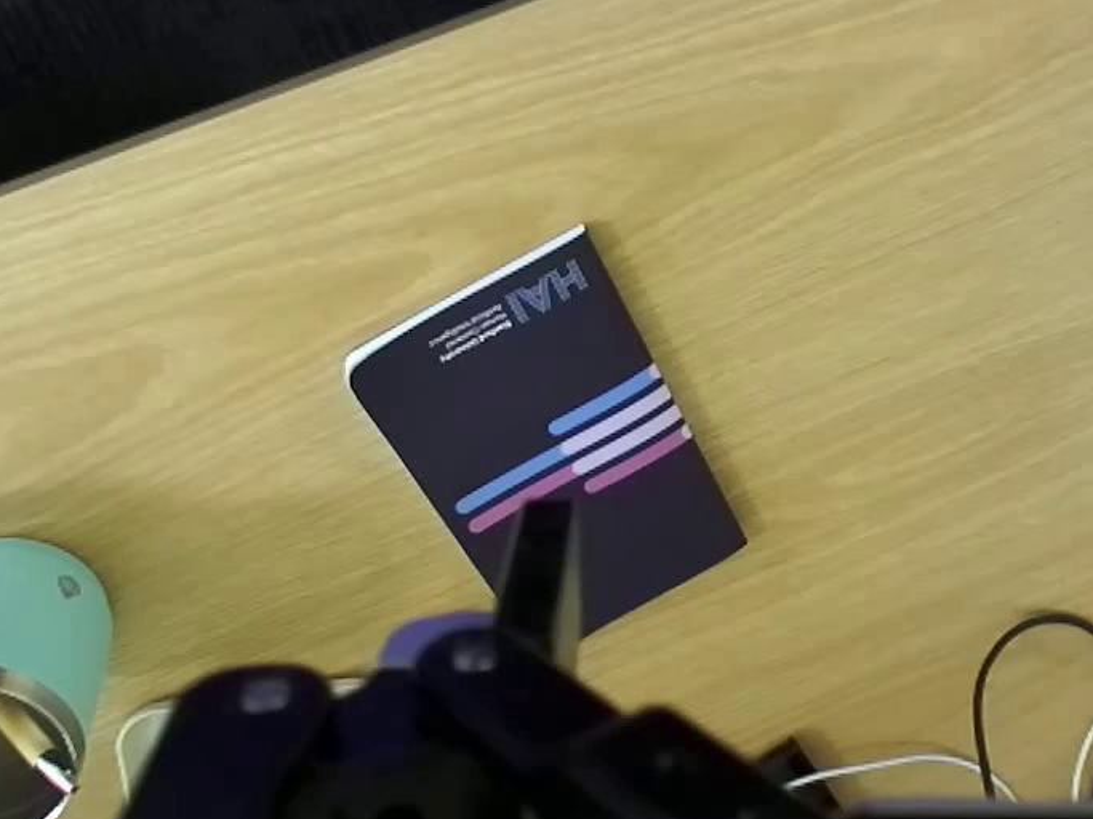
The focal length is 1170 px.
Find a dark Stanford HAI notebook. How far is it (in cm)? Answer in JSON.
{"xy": [511, 389], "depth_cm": 57.4}
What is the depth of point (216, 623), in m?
0.594
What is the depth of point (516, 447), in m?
0.589
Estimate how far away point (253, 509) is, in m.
0.572
